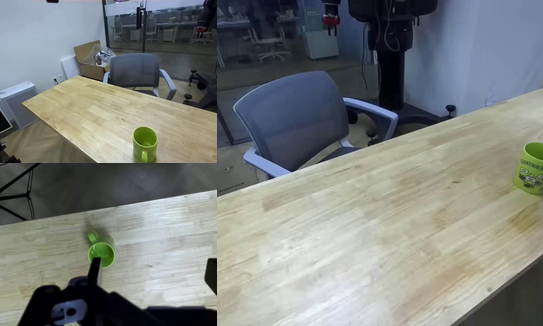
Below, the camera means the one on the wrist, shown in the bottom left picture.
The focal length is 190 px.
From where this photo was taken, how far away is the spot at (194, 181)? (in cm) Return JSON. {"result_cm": 125.4}
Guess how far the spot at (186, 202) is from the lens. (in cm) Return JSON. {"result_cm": 63.4}
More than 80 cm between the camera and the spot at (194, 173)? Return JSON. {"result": true}
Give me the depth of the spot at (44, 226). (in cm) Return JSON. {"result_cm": 68.8}
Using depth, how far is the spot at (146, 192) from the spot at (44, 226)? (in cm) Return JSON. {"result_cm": 82.4}
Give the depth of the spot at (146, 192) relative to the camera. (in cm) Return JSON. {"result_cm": 129.2}
